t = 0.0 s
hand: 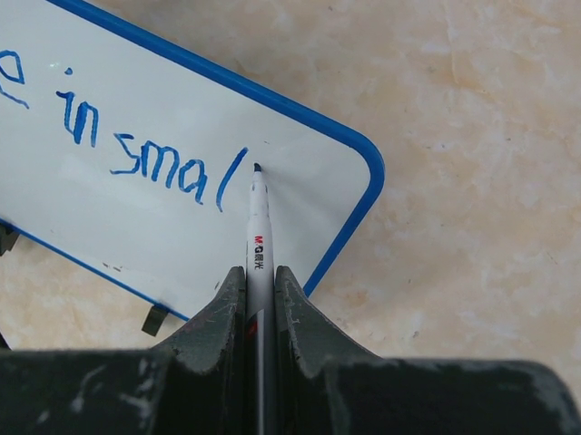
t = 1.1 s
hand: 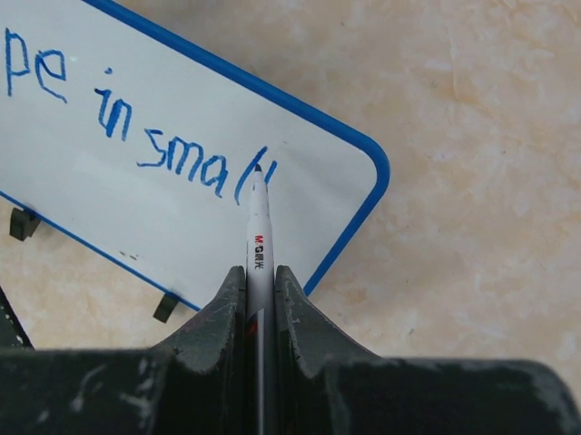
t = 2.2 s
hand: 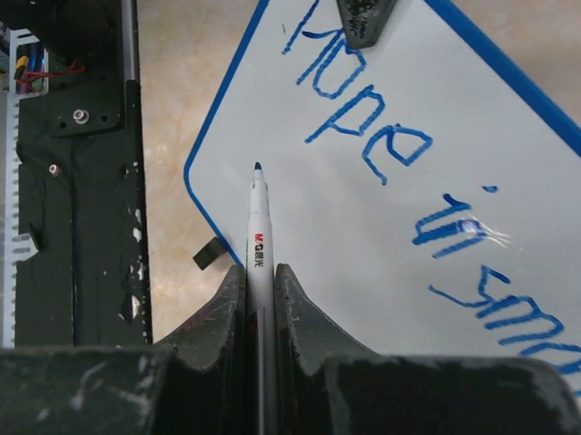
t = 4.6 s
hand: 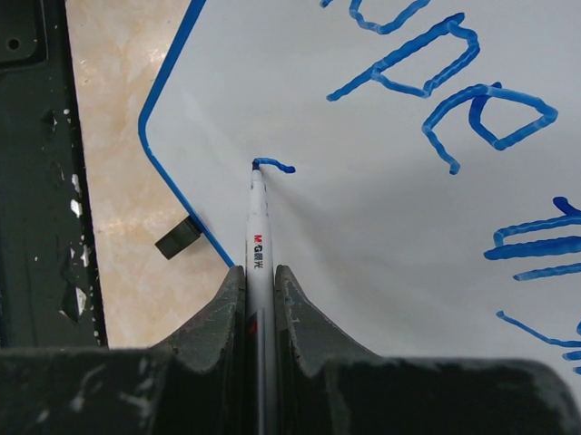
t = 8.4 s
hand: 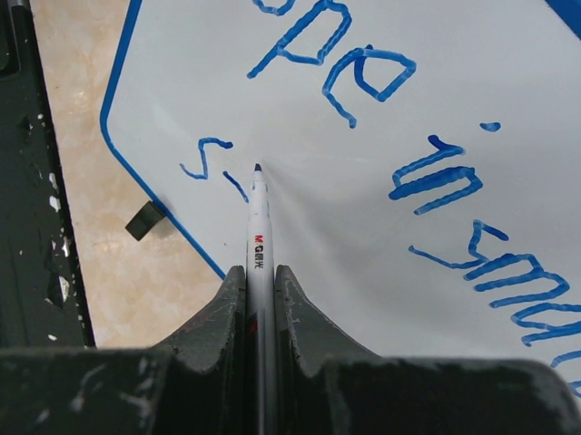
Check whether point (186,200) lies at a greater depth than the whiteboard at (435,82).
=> yes
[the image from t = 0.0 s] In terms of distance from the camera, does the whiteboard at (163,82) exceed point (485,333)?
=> no
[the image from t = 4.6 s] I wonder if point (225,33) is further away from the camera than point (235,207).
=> no
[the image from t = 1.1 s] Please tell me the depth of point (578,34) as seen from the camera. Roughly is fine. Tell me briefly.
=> Roughly 14 in from the viewpoint.
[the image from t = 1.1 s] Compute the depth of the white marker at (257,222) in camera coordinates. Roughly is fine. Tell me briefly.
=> Somewhere near 6 in.
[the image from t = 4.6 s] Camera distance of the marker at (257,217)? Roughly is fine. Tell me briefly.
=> The depth is 6 in.
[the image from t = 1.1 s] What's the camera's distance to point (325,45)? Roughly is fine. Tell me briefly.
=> Approximately 14 in.
